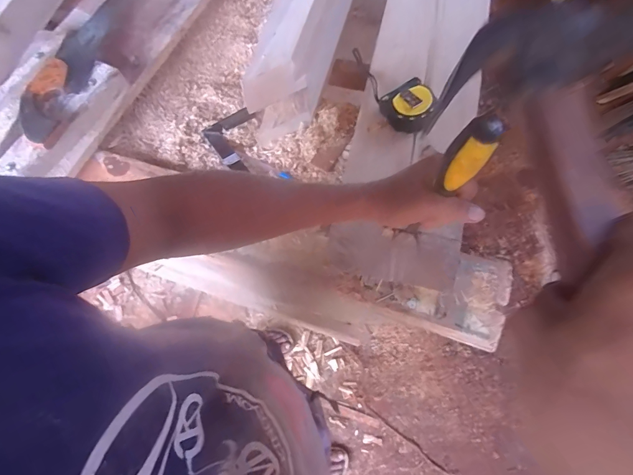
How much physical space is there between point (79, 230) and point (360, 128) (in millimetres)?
414

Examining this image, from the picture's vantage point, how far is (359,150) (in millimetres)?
550

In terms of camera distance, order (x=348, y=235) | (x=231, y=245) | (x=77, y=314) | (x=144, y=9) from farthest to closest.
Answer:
1. (x=144, y=9)
2. (x=348, y=235)
3. (x=231, y=245)
4. (x=77, y=314)

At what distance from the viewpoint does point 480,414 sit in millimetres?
1186

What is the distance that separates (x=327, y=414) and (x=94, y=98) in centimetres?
109.9

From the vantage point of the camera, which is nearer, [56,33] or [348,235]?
[348,235]

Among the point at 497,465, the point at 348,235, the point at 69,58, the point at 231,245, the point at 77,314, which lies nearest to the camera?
the point at 77,314

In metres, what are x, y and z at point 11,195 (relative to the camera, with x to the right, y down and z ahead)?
(-0.192, -0.027, 0.227)

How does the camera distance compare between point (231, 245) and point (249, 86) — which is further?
point (249, 86)

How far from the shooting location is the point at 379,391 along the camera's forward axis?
1242mm

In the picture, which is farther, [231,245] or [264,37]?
[264,37]

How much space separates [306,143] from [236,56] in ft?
0.882

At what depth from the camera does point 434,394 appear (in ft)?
4.009

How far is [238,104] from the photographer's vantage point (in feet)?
2.280

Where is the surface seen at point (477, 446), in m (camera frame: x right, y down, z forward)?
(0.510, 0.664, 1.159)

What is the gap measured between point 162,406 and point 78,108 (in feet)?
1.923

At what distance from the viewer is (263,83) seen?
0.524 meters

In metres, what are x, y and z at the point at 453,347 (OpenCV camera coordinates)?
(0.471, 0.377, 1.259)

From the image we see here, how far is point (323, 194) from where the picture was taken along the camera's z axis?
38.8cm

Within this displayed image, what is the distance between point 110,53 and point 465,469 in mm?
1436

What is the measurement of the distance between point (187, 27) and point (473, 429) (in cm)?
137.1

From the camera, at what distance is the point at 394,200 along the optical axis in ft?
1.197

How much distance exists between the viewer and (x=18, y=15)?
0.693 meters
